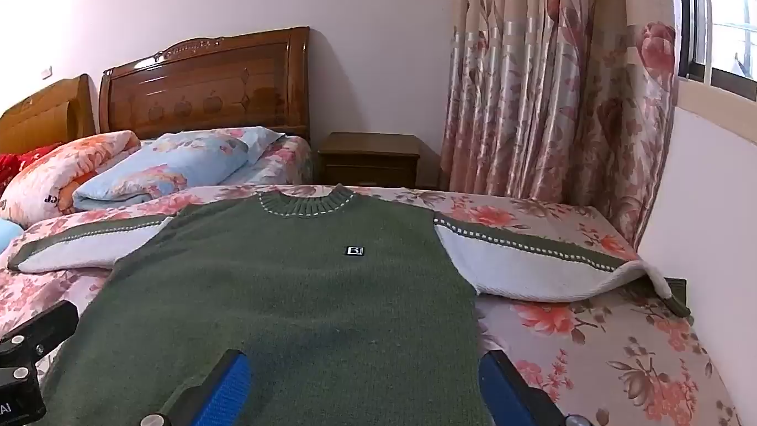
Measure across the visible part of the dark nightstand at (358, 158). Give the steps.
Physical span ≈ 45.1 cm
Endpoints: (319, 157), (417, 161)
Span in pixels = sqrt((417 - 319)^2 + (161 - 157)^2) = 98 px
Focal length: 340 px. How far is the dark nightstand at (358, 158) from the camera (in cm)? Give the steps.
Depth = focal length * physical span / span in pixels = 340 * 45.1 / 98 = 156.5 cm
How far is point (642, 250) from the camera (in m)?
0.409
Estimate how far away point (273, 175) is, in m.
1.228
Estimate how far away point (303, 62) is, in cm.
149.1
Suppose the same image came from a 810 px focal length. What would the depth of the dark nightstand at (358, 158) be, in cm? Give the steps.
Depth = focal length * physical span / span in pixels = 810 * 45.1 / 98 = 372.8 cm
